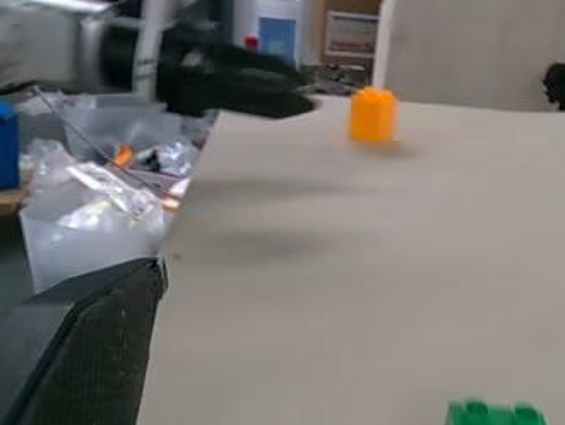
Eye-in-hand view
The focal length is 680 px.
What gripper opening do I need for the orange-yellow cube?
roughly 1.5 inches
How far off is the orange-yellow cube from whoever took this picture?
roughly 23.2 inches
